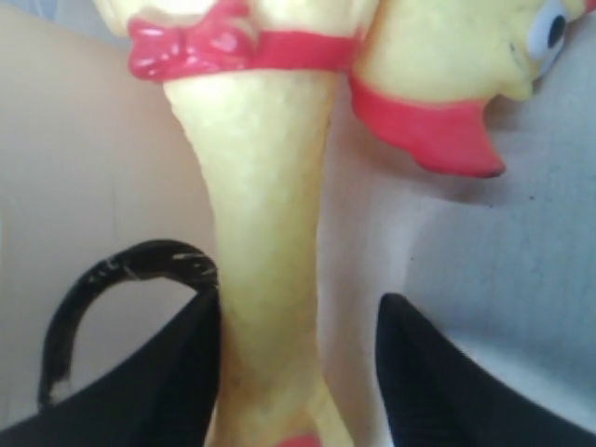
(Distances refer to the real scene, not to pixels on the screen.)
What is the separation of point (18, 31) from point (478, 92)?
0.10 meters

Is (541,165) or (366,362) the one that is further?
(366,362)

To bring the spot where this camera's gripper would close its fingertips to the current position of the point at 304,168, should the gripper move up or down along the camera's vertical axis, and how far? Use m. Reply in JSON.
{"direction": "up", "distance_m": 0.040}

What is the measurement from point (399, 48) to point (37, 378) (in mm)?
109

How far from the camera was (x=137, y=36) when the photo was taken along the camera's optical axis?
0.304 feet

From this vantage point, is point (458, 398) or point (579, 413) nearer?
point (458, 398)

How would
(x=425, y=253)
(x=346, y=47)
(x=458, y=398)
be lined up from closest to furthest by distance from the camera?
(x=458, y=398) → (x=346, y=47) → (x=425, y=253)

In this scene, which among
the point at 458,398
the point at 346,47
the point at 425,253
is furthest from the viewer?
the point at 425,253

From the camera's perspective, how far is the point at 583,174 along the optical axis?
0.358 feet

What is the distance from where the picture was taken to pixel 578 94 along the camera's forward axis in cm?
11.1

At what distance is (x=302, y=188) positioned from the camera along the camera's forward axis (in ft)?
0.34

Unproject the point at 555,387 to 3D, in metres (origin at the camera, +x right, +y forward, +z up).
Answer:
(0.061, 0.109, -0.044)

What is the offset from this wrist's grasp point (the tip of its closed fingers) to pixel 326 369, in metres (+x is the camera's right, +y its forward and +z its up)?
(0.008, 0.032, -0.023)

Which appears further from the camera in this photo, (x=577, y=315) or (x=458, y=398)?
(x=577, y=315)

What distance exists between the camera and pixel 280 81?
91 millimetres

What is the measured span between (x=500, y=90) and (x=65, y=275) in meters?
0.11

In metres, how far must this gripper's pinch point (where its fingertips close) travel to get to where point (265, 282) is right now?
0.02

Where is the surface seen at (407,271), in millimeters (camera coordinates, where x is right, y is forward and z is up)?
(33, 136, -21)

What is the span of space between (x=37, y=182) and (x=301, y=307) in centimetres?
6.3

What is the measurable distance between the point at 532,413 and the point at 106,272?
0.302 ft

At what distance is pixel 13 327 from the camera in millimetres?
96

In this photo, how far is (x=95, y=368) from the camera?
112mm

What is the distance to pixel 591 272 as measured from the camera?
106 millimetres

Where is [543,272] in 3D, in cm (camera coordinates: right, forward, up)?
(6.0, 11.3, -1.7)

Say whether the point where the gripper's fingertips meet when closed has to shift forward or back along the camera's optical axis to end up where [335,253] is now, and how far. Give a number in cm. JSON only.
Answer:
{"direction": "forward", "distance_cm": 3.4}

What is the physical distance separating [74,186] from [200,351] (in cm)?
4.6

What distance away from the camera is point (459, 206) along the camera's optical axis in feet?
0.42
